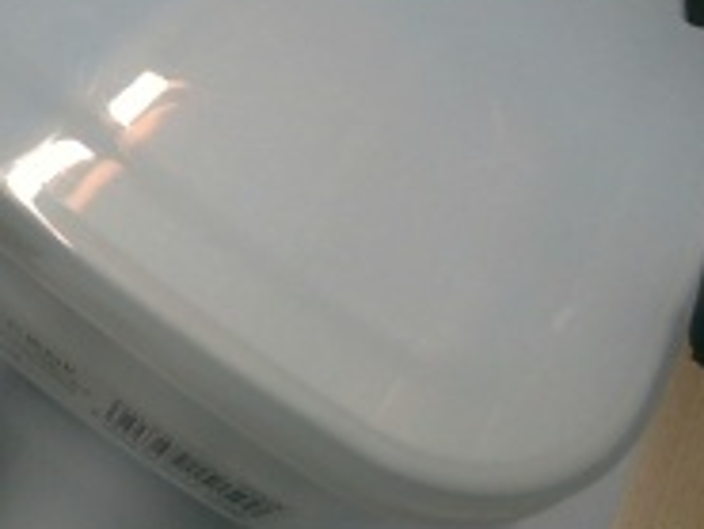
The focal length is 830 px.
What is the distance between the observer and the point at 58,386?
0.403 ft

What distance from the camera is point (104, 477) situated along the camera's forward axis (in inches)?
5.22

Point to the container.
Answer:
(272, 119)

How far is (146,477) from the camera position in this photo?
13.6cm

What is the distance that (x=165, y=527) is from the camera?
134 millimetres

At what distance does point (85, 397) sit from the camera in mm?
108
